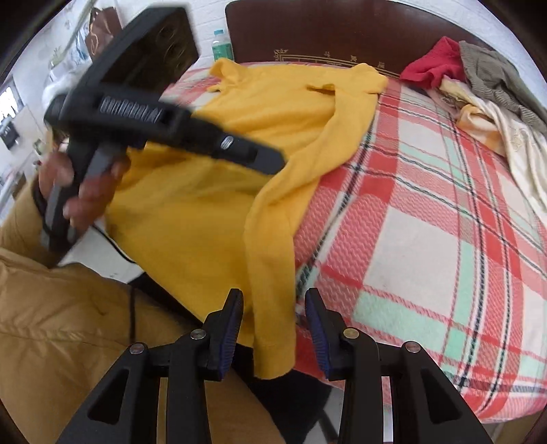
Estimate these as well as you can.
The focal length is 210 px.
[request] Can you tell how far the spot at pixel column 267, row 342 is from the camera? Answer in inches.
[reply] 4.8 in.
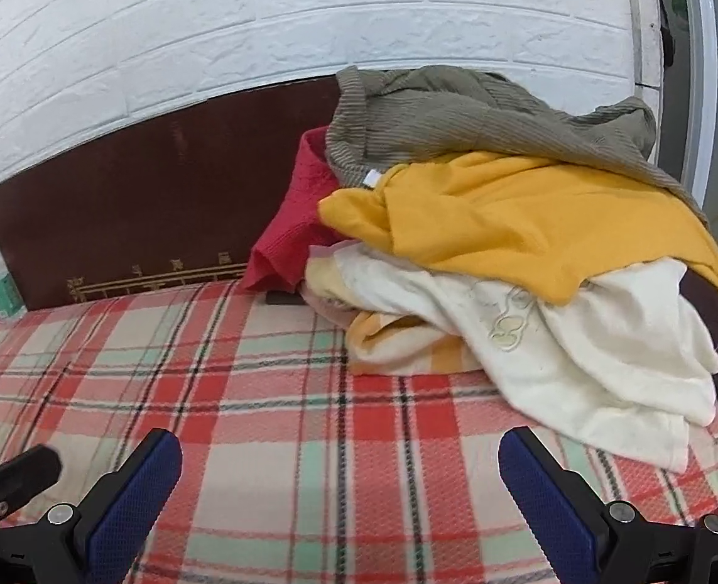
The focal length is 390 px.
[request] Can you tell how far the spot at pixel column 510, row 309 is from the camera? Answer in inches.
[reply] 11.6 in.
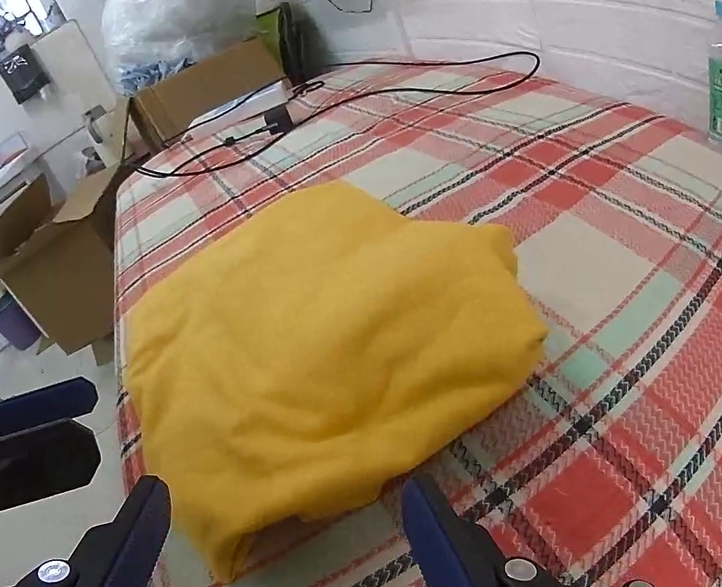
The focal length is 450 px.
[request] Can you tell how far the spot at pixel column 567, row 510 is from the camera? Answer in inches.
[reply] 5.7 in.
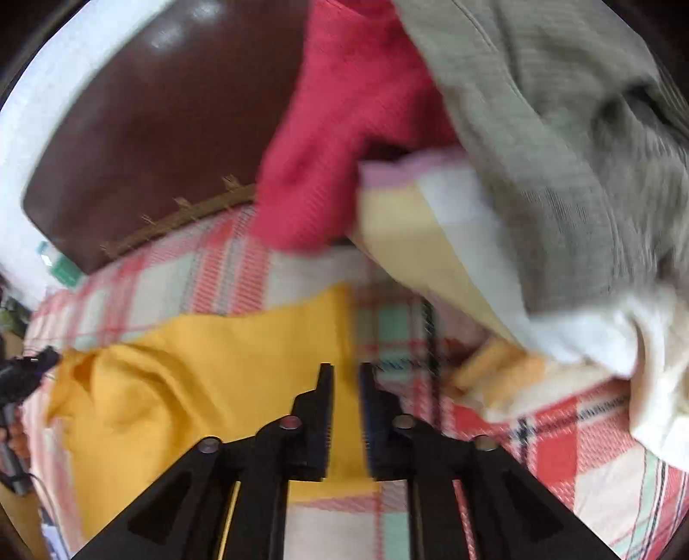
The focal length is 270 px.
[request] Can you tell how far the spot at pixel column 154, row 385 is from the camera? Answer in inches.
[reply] 6.7 in.
